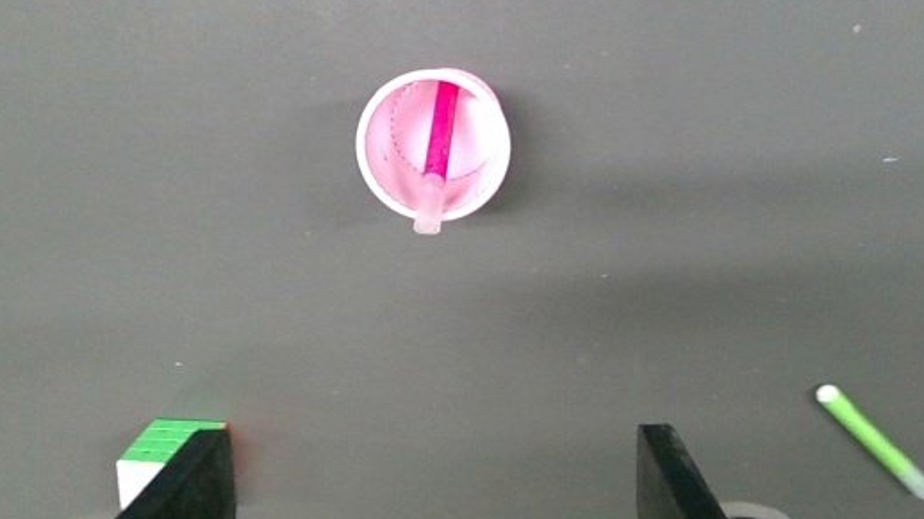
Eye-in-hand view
how far till the fingertips are even with the pink marker near (430, 202)
(in inches) Leave out the unit.
Answer: 9.9
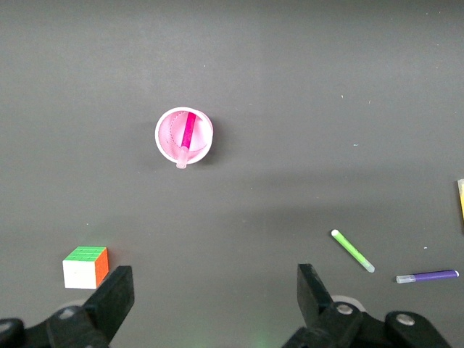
how far till the fingertips are even with the pink marker near (183, 159)
(in inches) Leave out the unit.
Answer: 11.3
